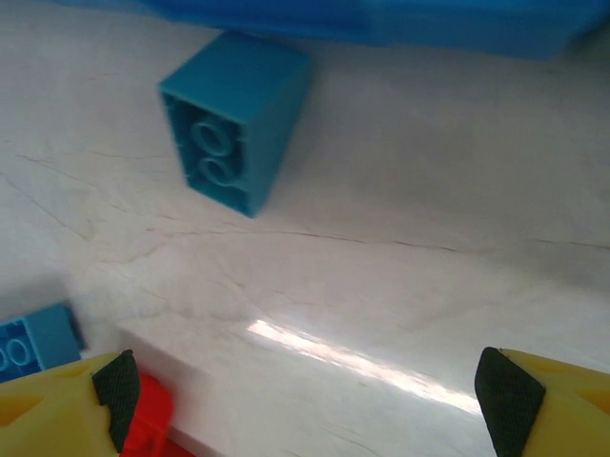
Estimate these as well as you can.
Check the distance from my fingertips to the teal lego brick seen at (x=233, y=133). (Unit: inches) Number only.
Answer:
2.9
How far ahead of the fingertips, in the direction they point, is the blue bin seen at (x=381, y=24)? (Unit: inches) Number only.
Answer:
1.4
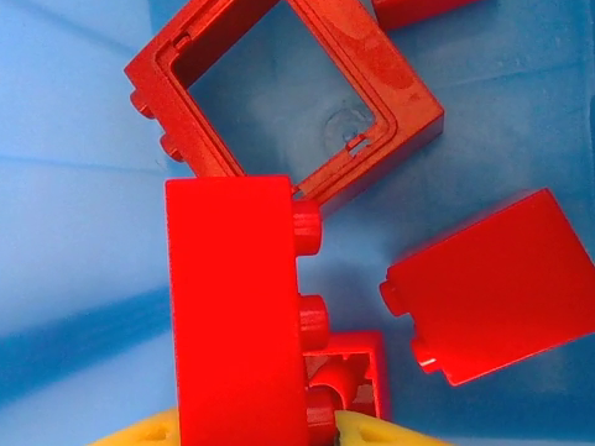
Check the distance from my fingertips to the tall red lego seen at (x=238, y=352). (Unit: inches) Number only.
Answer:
1.2
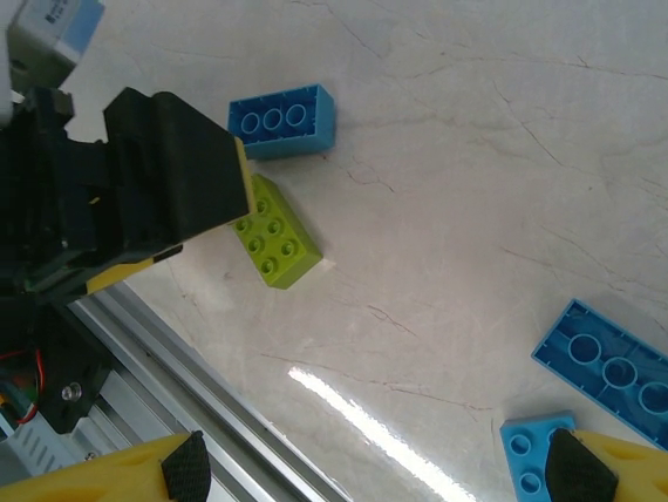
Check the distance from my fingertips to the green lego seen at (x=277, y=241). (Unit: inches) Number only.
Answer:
7.4
